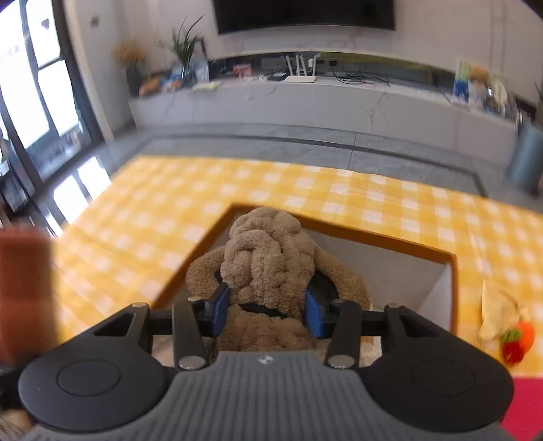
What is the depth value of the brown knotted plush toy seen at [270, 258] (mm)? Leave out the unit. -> 119
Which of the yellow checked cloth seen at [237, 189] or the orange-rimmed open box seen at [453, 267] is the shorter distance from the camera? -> orange-rimmed open box
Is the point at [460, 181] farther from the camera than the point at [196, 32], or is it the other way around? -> point at [196, 32]
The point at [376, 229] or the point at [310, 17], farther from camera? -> point at [310, 17]
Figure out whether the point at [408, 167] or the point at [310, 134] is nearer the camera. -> point at [408, 167]
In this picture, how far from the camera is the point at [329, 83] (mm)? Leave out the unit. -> 1258
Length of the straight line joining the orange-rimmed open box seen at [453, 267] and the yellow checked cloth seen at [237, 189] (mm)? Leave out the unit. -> 348
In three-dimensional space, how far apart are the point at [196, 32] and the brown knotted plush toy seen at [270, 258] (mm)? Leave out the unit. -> 2010
